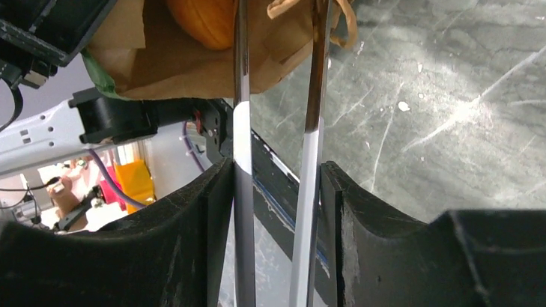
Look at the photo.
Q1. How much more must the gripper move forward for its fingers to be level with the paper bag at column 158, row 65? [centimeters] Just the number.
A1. 11.5

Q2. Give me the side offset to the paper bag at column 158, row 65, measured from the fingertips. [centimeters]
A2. 9.7 left

